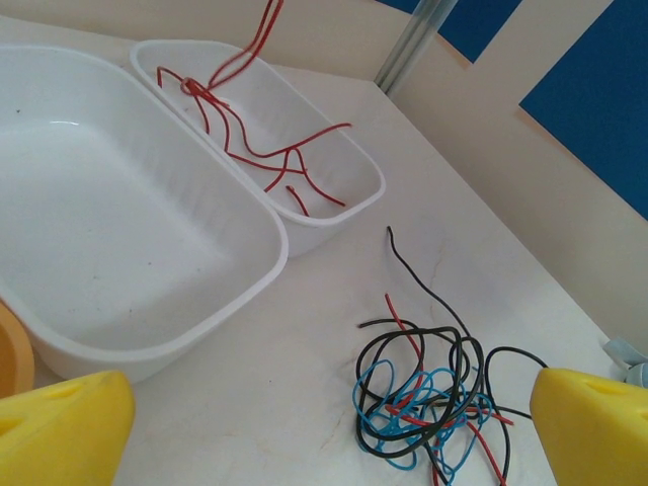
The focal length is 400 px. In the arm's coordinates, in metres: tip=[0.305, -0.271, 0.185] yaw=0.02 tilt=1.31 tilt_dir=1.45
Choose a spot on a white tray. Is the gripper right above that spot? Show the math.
White tray: pixel (339, 218)
Where the gripper would land: below the picture
Gap right in the picture ≈ 0.061 m
Gap up in the picture ≈ 0.206 m
Picture right, in the arm's axes = (cos(yaw), sin(yaw)) = (cos(0.02), sin(0.02)) = (1.000, 0.020)
Picture up, in the arm's axes = (-sin(yaw), cos(yaw)) = (-0.020, 1.000)
Move = gap right * picture right + gap up * picture up = 0.061 * (1.000, 0.020) + 0.206 * (-0.020, 1.000) = (0.057, 0.207) m
New position = tip + move = (0.305, -0.271) + (0.057, 0.207) = (0.362, -0.064) m
Distance to move = sqrt(0.057^2 + 0.207^2) = 0.215 m
Lined up (within 0.02 m)? 0.215 >= 0.02, so no
